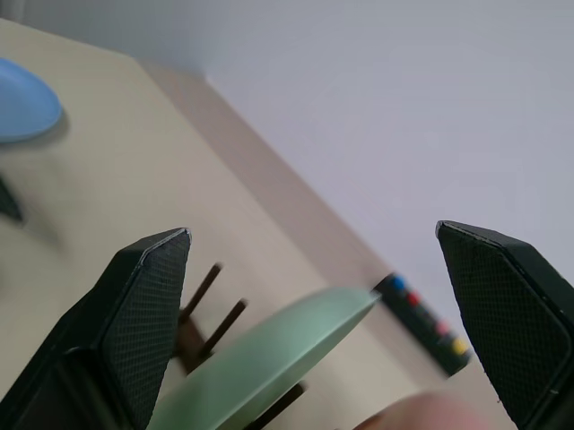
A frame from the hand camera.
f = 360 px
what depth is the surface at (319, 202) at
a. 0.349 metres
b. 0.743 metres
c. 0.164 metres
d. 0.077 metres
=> b
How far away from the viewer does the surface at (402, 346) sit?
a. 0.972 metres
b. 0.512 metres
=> b
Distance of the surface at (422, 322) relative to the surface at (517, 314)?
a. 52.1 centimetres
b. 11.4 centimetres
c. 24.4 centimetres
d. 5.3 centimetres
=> a
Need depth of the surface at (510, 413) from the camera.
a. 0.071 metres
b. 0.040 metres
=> a
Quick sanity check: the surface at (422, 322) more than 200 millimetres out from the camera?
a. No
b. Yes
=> b
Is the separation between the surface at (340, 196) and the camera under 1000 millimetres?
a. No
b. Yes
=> b
